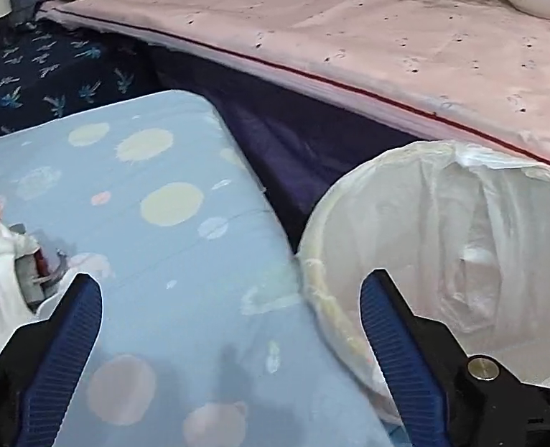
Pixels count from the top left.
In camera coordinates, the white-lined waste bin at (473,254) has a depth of 42.3 cm.
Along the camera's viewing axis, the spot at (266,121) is 80.4 cm out.
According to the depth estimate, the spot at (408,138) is 58.5 cm from the camera.
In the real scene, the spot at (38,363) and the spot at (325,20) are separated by 60.9 cm, point to point.
